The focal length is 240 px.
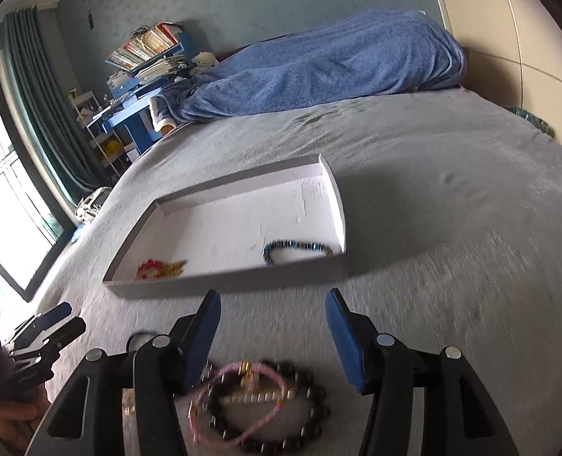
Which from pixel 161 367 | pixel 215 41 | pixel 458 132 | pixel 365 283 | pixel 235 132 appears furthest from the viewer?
pixel 215 41

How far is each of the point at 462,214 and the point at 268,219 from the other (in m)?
0.237

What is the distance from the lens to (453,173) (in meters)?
0.272

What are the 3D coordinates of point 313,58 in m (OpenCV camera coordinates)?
(0.138, -0.682, 0.779)

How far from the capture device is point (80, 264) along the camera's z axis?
0.356 metres

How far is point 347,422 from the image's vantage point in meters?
0.112

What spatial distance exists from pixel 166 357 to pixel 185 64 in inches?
70.16

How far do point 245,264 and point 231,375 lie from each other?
4.76 inches

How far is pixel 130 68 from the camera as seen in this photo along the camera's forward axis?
4.010 feet

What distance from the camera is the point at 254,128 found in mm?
664

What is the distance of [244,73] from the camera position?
892 mm

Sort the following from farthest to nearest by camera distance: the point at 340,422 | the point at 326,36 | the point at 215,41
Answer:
1. the point at 215,41
2. the point at 326,36
3. the point at 340,422

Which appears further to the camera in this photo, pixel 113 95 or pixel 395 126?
pixel 113 95

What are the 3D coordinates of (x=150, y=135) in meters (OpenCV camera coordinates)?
(-1.122, -0.819, 1.740)

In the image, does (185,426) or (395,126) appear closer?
(185,426)

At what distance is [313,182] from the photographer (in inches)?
13.01

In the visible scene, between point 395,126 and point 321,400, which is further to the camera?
point 395,126

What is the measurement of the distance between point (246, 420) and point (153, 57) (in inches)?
76.53

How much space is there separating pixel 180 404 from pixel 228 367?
5.6 cm

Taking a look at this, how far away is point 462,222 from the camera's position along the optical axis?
0.206 m

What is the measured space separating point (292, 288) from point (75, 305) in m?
0.373

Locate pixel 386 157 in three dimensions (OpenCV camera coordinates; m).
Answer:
(0.173, -0.116, 0.351)

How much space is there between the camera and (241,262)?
0.254m
